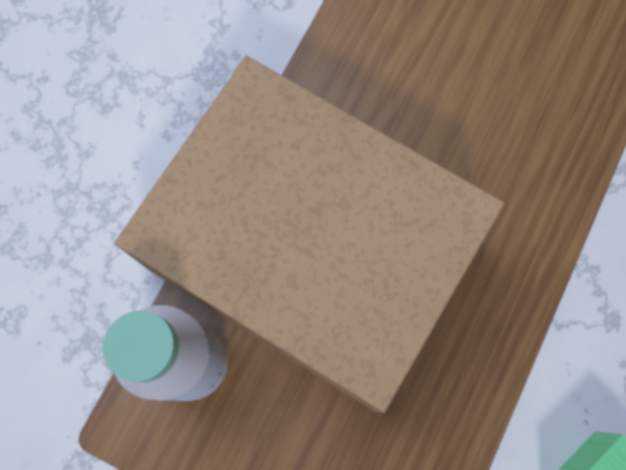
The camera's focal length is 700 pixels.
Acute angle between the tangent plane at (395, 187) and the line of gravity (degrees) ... 90
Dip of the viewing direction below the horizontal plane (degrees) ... 76
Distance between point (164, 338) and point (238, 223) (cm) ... 7.9
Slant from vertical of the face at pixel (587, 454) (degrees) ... 0
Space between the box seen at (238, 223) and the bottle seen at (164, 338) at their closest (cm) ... 1.0
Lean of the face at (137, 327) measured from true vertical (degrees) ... 90
